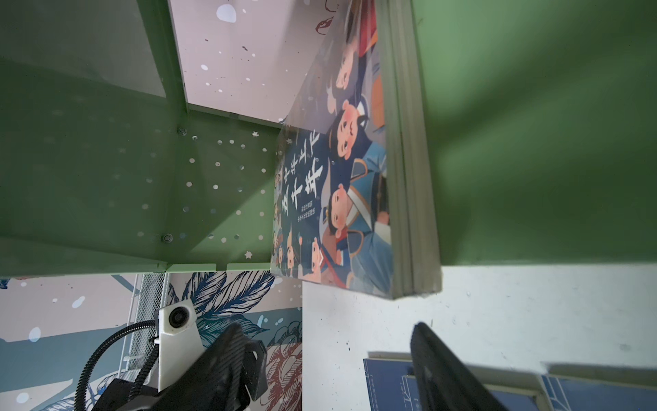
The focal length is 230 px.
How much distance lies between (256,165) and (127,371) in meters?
0.51

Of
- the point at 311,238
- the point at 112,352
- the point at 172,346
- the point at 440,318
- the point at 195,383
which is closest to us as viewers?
the point at 195,383

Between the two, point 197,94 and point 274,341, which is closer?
point 197,94

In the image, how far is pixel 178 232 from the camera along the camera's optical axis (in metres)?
0.27

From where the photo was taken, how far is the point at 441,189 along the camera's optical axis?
0.10 meters

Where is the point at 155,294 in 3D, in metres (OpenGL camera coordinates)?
(-0.392, -0.196, -0.526)

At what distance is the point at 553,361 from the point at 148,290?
672mm

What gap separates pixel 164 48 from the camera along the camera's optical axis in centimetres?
20.9

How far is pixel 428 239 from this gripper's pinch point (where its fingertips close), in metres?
0.06

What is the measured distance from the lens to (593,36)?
0.06 m

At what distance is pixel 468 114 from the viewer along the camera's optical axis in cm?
9.5

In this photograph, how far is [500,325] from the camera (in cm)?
19.0

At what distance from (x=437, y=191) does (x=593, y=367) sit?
0.15 metres

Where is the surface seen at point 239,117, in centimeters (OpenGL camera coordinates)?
(-12.3, 11.1, -32.5)

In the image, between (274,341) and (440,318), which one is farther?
(274,341)

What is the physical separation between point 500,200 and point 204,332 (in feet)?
2.27

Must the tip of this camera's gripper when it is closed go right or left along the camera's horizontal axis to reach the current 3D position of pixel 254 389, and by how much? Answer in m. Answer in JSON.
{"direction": "left", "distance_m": 0.083}

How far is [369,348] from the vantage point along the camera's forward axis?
34.2 cm

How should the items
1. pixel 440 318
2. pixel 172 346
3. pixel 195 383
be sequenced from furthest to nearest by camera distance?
pixel 172 346 > pixel 440 318 > pixel 195 383

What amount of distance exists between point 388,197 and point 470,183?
0.03 meters

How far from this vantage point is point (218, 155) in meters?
0.31

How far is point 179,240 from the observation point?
0.881 ft

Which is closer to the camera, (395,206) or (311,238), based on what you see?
(395,206)

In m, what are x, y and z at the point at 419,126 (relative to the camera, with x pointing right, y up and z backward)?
(0.044, 0.034, -0.111)

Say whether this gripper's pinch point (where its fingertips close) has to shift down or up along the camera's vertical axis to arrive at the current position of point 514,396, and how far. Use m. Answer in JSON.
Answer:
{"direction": "down", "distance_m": 0.079}

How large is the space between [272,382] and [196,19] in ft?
2.54

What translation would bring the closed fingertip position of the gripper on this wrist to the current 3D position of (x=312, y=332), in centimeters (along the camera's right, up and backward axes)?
(-3.4, -23.6, -44.8)
